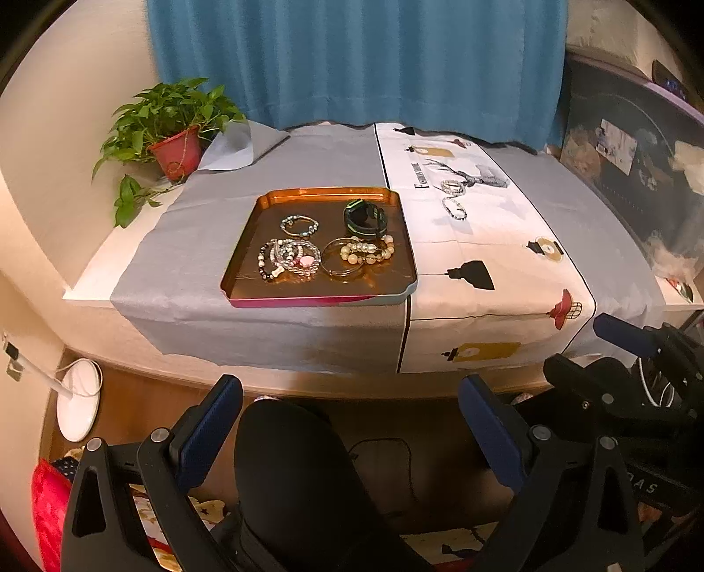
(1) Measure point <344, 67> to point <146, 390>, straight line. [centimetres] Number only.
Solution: 127.0
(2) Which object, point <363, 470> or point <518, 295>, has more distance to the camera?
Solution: point <363, 470>
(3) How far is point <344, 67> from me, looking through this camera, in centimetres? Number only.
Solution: 56.2
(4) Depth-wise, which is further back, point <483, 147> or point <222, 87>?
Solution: point <483, 147>
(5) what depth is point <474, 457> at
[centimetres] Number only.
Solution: 62.6
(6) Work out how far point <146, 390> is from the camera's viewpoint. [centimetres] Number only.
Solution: 76.6
